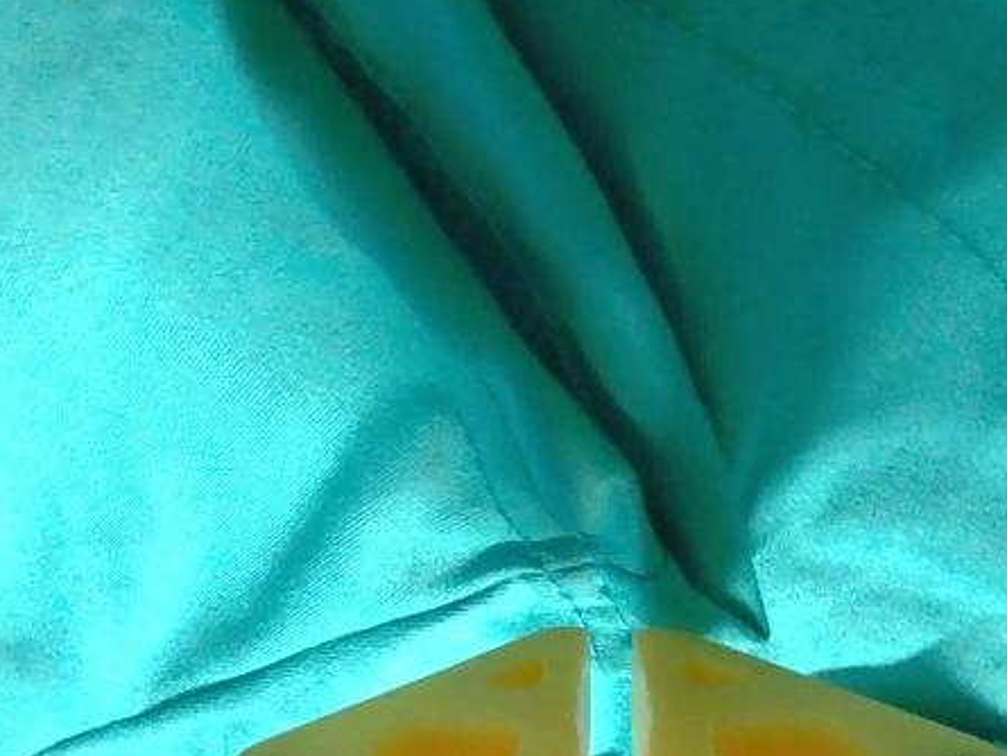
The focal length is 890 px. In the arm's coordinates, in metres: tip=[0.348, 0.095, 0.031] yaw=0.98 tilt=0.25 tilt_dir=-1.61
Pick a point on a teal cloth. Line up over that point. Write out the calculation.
Teal cloth: at (618, 560)
Where the gripper would land: (639, 558)
Error right in the picture ≈ -0.002 m
Error up in the picture ≈ -0.001 m
Picture right, in the arm's axes = (cos(yaw), sin(yaw)) = (cos(0.98), sin(0.98)) = (0.557, 0.830)
Picture up, in the arm's axes = (-sin(yaw), cos(yaw)) = (-0.830, 0.557)
Move = error right × picture right + error up × picture up = -0.002 × (0.557, 0.830) + (-0.001) × (-0.830, 0.557) = (0.000, -0.002) m
Goal = tip + move = (0.348, 0.095) + (0.000, -0.002) = (0.348, 0.093) m
Length of the move = √(0.000² + (-0.002)²) = 0.002 m
Lined up before the move (within 0.02 m)? 0.002 < 0.02, so yes
